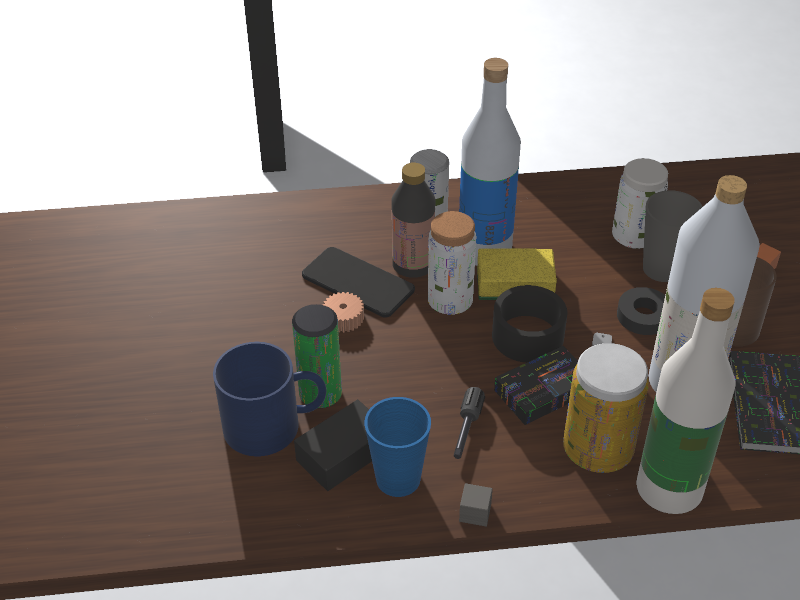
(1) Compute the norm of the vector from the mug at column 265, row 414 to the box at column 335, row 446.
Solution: Approximately 0.3 ft.
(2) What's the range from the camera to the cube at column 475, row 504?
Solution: Approximately 4.2 ft.
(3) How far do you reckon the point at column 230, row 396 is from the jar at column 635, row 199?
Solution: Approximately 2.0 ft.
